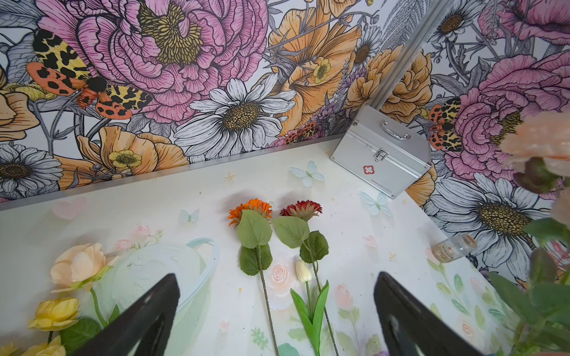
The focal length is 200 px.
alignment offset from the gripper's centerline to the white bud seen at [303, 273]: Right 5.3 centimeters; down 28.3 centimeters
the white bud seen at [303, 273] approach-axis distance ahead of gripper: 22.5 centimeters
